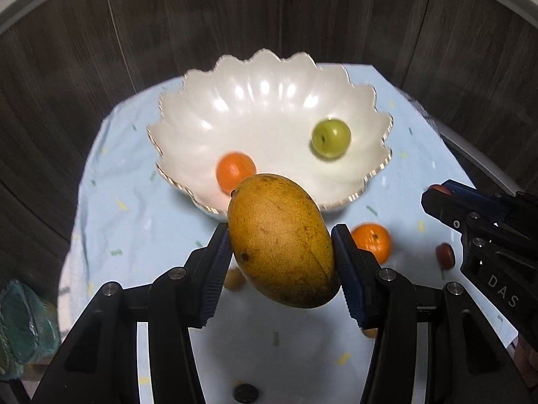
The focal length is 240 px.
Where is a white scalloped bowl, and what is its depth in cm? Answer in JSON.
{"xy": [191, 121], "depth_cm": 30.5}
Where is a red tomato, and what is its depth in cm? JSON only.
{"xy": [445, 254], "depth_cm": 20.6}
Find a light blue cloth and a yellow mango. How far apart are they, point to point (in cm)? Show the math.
Light blue cloth: pixel (121, 215), depth ≈ 23.5 cm
Yellow mango: pixel (283, 240), depth ≈ 9.9 cm
Offset in the image plane ≈ 19.3 cm
Depth offset = 23.5 - 9.9 = 13.6 cm
Straight-line distance = sqrt(offset in the image plane^2 + depth offset^2) = sqrt(19.3^2 + 13.6^2) = 23.6 cm
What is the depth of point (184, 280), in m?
0.07
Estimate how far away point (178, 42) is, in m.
0.43
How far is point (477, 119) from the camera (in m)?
0.36
